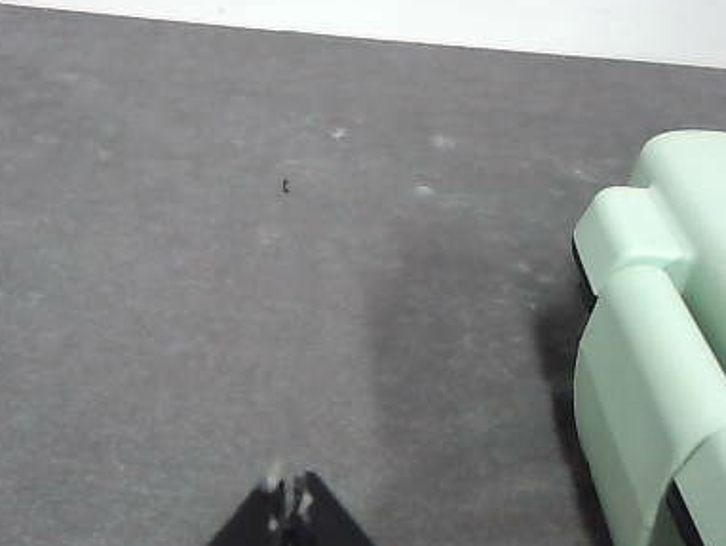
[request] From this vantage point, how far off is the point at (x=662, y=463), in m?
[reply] 0.23
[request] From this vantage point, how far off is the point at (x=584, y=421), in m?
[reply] 0.30
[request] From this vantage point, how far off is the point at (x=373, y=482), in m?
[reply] 0.29
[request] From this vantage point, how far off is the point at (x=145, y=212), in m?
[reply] 0.42
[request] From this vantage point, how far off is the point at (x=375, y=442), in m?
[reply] 0.30
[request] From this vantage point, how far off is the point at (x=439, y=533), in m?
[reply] 0.27
